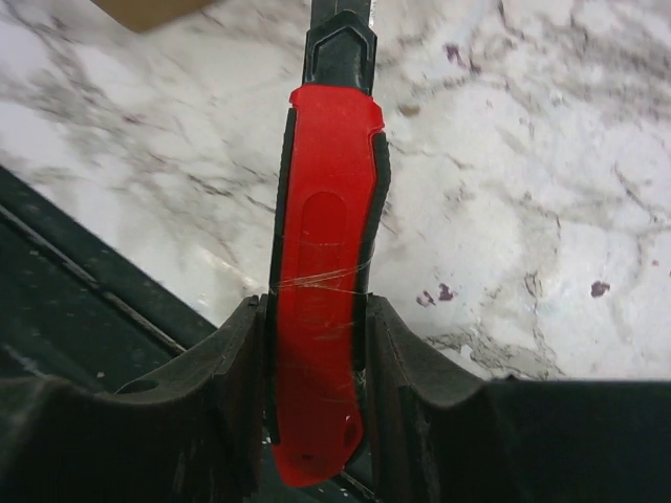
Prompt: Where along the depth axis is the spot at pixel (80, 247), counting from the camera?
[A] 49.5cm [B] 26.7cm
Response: B

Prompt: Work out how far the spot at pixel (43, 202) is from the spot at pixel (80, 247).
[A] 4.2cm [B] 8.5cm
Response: A

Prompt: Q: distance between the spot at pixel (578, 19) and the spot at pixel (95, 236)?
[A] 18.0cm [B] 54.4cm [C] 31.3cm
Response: C

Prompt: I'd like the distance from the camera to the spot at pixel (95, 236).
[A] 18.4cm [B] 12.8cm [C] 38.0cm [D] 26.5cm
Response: D

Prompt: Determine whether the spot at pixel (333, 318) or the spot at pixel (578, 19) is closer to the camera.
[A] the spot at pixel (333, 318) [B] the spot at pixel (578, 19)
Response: A

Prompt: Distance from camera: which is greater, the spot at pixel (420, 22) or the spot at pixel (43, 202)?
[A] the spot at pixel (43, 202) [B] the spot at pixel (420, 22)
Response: A

